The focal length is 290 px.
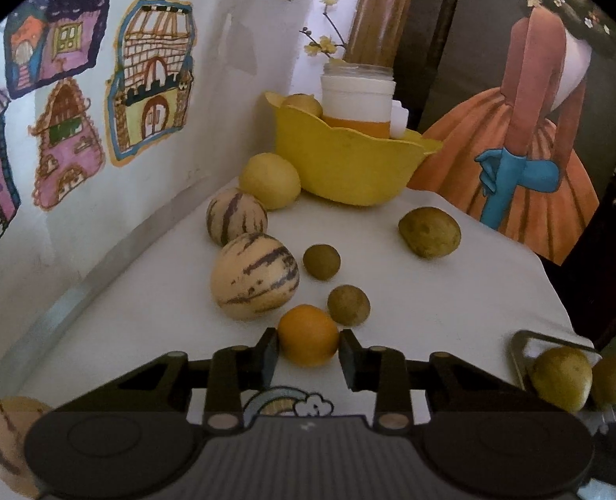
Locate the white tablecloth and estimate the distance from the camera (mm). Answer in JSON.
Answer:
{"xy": [443, 300], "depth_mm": 239}

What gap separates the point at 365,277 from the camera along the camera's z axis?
0.241 metres

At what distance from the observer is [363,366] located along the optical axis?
108 millimetres

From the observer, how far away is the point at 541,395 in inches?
5.65

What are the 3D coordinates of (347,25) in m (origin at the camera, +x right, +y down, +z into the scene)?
(0.059, -0.338, 0.338)

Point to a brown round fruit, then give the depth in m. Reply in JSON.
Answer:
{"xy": [348, 305], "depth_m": 0.183}

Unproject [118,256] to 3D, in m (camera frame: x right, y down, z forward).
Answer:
(-0.130, 0.002, 0.170)

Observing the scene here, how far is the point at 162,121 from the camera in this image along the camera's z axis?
0.535ft

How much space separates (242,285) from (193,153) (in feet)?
0.440

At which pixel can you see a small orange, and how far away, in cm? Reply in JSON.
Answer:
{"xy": [308, 334], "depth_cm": 14.4}

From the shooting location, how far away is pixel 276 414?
0.131 metres

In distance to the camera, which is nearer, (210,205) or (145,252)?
(145,252)

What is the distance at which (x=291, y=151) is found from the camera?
0.296 m

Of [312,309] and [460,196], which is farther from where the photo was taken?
[460,196]

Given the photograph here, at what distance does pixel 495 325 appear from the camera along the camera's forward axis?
0.228 meters

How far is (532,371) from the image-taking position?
0.524 ft

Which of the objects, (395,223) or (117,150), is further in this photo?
(395,223)

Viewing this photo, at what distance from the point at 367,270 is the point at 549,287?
32.6 cm

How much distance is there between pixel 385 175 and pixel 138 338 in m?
0.264

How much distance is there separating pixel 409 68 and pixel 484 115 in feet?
0.654
